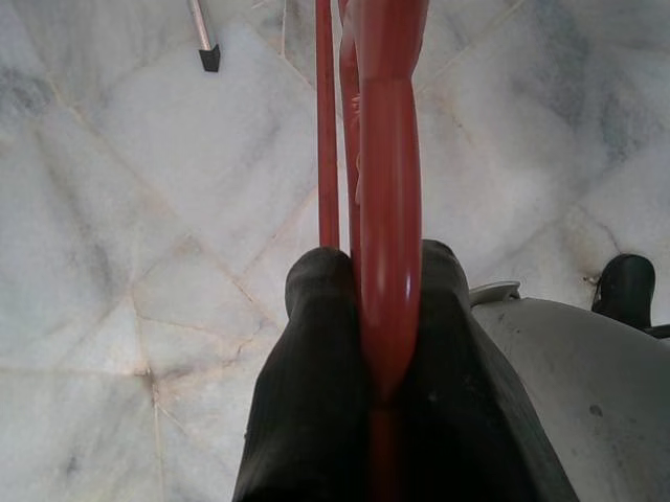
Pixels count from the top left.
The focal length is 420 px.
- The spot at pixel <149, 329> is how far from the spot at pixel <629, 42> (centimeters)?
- About 81.6 centimeters
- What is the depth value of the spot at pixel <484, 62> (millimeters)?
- About 592 millimeters
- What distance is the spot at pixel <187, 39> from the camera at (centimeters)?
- About 62.6 centimeters
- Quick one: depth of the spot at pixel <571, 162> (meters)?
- About 0.595 meters
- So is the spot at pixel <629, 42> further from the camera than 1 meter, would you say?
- Nope
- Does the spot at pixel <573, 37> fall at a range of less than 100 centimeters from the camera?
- Yep
